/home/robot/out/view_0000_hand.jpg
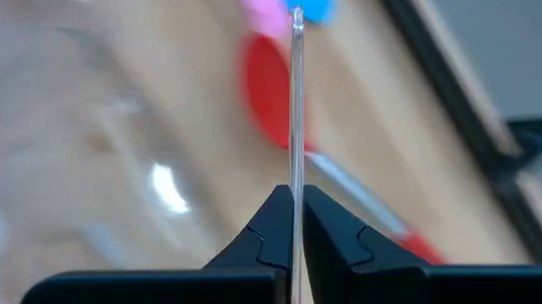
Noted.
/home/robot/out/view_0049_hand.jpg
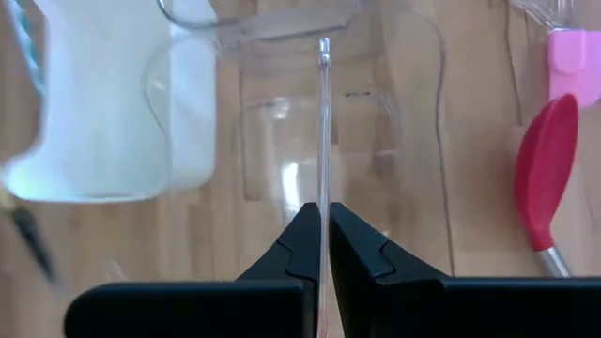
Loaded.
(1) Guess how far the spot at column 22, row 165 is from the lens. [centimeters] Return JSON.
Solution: {"result_cm": 23.7}
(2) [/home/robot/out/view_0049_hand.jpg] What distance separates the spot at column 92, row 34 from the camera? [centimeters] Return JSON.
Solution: {"result_cm": 29.5}
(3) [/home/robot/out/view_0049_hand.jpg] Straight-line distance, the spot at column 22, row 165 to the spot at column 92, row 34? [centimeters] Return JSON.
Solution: {"result_cm": 14.1}
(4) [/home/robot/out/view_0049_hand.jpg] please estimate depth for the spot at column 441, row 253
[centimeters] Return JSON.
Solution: {"result_cm": 24.4}
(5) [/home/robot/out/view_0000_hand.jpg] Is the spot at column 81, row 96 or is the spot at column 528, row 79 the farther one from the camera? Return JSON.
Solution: {"result": "spot at column 528, row 79"}
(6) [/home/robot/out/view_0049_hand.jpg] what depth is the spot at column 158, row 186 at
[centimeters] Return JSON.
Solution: {"result_cm": 28.3}
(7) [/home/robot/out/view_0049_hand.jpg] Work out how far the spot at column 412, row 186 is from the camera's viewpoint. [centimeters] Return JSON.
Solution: {"result_cm": 25.1}
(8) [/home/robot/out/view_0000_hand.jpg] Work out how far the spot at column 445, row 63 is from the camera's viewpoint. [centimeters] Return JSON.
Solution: {"result_cm": 28.7}
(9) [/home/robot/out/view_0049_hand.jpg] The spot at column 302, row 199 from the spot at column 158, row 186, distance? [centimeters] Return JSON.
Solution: {"result_cm": 13.4}
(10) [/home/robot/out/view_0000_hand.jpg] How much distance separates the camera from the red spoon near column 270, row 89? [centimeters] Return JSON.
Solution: {"result_cm": 26.0}
